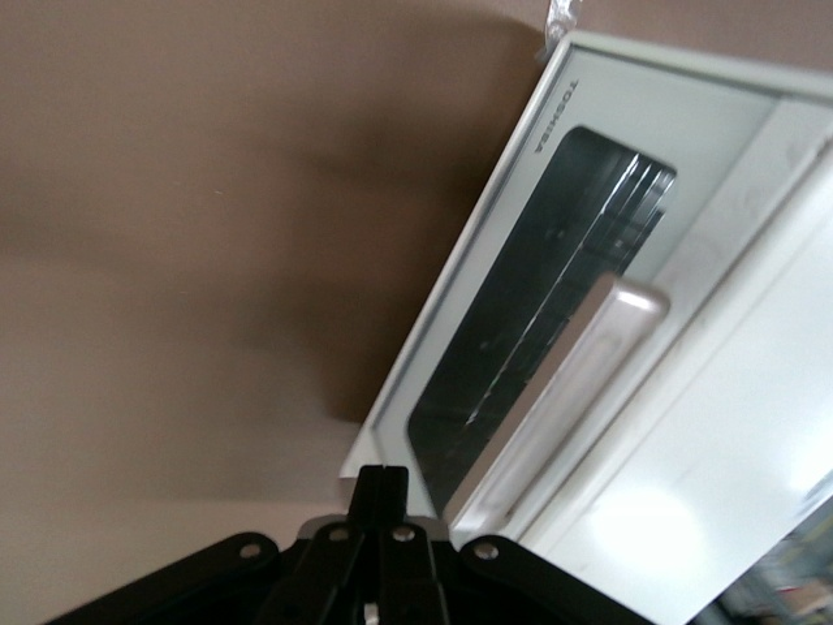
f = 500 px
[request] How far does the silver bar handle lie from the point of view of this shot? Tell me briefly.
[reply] Depth: 7.5 in.
